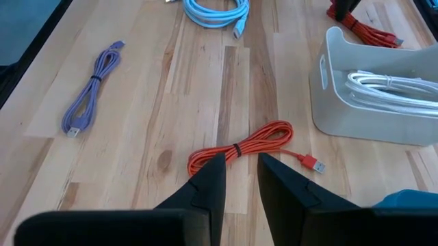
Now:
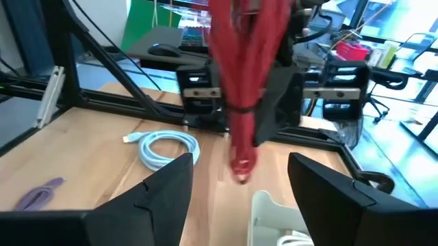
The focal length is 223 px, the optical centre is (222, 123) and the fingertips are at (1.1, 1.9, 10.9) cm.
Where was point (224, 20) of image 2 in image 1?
out of view
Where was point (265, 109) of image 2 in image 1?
out of view
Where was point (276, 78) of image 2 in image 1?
out of view
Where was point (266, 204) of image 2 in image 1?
[336, 43]
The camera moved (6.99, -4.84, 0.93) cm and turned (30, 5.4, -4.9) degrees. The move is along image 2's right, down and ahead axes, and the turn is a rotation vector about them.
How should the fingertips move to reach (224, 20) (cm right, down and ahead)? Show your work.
Match in image 1: out of view, so can't triangulate
Depth by eye: about 10.5 cm
Right of the camera = (x - centre x) * depth / focal length = (224 - 222) * 10.5 / 223 = 0.1 cm
Down from the camera = (y - centre y) * depth / focal length = (20 - 123) * 10.5 / 223 = -4.8 cm
Offset = (right, down, depth) - fingertips = (0.1, -4.8, 10.5) - (1.1, 1.9, 10.9) = (-1.0, -6.7, -0.4) cm
Between the fingers? no
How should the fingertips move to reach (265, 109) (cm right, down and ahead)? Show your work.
Match in image 1: out of view, so can't triangulate
Depth by eye: about 15.8 cm
Right of the camera = (x - centre x) * depth / focal length = (265 - 222) * 15.8 / 223 = 3.0 cm
Down from the camera = (y - centre y) * depth / focal length = (109 - 123) * 15.8 / 223 = -1.0 cm
Offset = (right, down, depth) - fingertips = (3.0, -1.0, 15.8) - (1.1, 1.9, 10.9) = (1.9, -2.9, 4.9) cm
Between the fingers? no
